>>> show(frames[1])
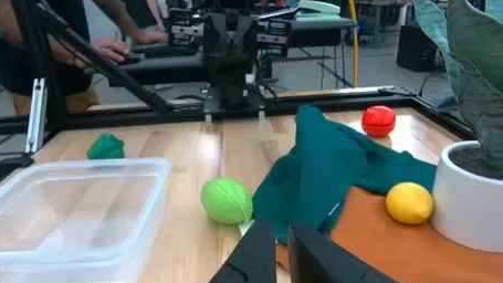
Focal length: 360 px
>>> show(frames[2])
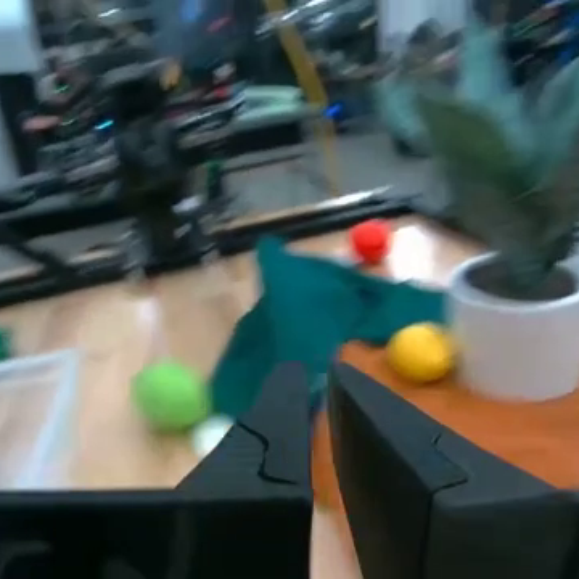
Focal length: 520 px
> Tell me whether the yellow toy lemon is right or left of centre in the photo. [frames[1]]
Right.
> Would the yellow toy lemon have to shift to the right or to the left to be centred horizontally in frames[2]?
Left.
